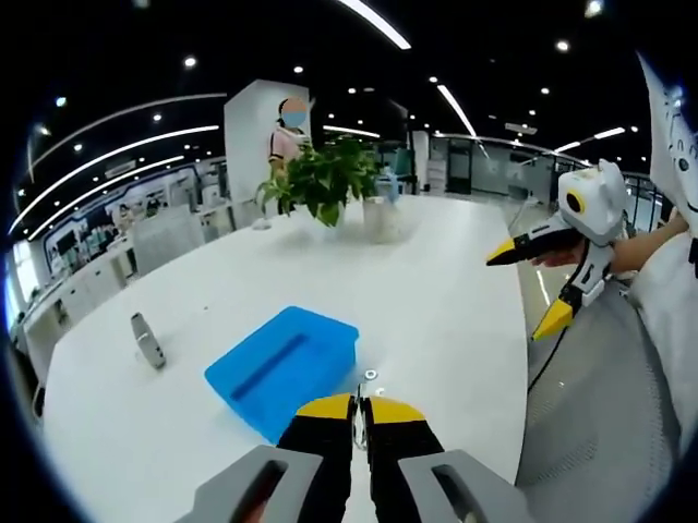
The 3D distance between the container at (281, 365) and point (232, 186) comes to 391 cm.
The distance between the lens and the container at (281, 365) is 29 cm.
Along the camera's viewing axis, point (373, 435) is 7 cm out.
